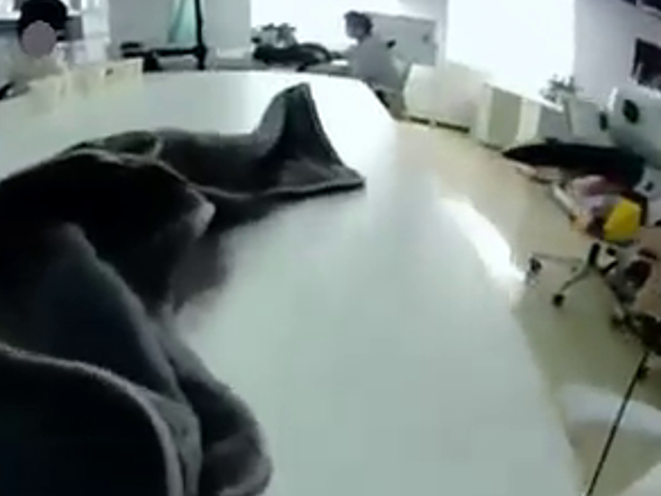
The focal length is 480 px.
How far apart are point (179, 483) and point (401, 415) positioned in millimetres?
145

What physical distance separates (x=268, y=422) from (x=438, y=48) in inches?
254.44

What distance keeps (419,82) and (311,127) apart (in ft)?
18.924

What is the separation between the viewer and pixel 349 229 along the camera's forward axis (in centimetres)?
45.0

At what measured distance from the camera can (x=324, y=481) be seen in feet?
0.626

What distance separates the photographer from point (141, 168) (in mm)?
256

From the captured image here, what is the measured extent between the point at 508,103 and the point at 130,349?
5.697 meters

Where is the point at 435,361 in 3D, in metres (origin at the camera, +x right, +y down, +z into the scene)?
(0.067, 0.066, 0.284)

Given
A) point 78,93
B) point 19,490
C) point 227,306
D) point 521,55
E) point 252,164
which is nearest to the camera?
point 19,490

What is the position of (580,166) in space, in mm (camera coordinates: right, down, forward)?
(268, -98, 452)

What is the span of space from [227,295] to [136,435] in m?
0.190

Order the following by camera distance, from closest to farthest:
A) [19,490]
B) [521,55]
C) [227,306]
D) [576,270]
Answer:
[19,490] → [227,306] → [576,270] → [521,55]

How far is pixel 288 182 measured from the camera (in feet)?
1.598

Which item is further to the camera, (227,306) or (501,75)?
(501,75)

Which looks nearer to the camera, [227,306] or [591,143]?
[227,306]

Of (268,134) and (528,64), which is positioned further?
(528,64)

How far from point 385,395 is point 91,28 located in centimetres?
553.2

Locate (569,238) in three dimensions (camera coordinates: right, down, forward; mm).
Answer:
(1695, -148, 3069)

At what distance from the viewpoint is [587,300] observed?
227.4cm

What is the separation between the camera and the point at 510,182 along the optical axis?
4.141 meters

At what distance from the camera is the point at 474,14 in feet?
18.266

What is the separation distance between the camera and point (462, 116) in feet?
19.498

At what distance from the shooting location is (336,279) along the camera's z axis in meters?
0.360
